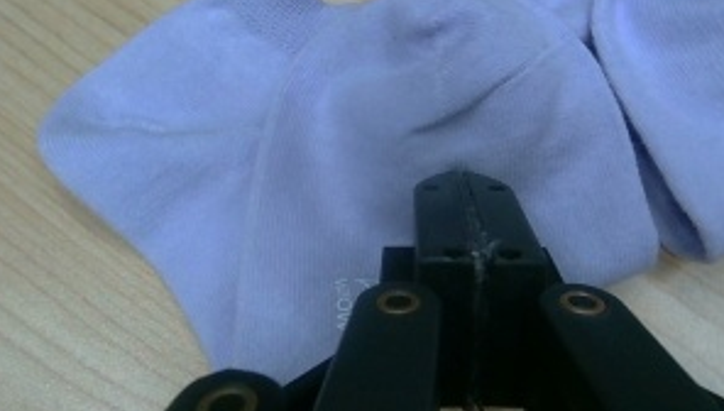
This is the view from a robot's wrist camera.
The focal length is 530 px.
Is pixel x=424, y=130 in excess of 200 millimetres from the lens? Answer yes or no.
no
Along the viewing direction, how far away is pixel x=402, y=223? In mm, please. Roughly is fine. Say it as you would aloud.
ninety-six millimetres
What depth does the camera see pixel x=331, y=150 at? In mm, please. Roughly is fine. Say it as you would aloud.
ninety-seven millimetres
